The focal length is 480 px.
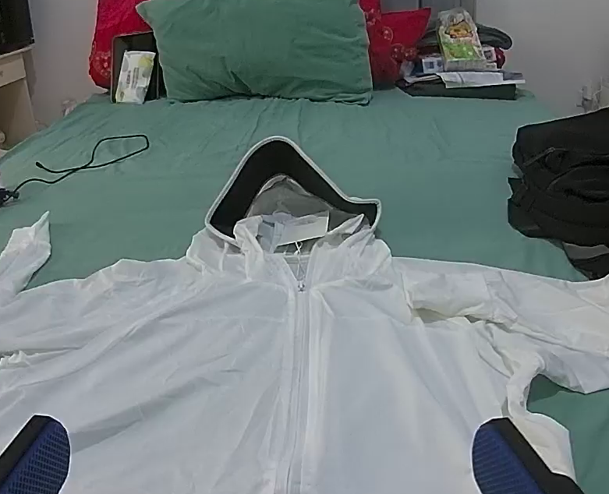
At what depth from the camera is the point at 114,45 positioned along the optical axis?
4.535 feet

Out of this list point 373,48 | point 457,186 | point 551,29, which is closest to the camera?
point 457,186

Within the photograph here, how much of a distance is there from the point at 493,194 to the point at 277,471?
0.56 meters

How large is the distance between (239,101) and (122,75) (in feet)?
1.45

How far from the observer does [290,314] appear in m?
0.46

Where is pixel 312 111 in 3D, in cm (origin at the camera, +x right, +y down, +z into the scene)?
(2.1, -32.3, 112.3)

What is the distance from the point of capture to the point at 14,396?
0.35 m

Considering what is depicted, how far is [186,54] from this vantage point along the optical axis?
126.1cm

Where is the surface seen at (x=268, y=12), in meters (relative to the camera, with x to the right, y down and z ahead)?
(-0.087, -0.629, 1.178)

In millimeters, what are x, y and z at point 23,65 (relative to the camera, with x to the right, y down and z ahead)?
(-1167, -800, 1685)

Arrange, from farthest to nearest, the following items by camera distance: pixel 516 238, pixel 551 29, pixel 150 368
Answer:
pixel 551 29 > pixel 516 238 > pixel 150 368

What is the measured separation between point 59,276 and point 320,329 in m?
0.35

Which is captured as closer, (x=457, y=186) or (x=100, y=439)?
(x=100, y=439)

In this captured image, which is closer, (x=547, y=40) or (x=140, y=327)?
(x=140, y=327)

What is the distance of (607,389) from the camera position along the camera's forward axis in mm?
359

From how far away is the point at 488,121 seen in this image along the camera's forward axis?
1.05m

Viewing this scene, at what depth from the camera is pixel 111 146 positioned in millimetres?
1000

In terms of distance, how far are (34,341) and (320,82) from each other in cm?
100.4

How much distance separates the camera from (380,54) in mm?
1261

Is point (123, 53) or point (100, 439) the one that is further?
point (123, 53)

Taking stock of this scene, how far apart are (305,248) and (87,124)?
37.49 inches

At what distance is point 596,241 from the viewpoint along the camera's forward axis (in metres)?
0.51

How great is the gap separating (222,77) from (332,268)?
3.026ft
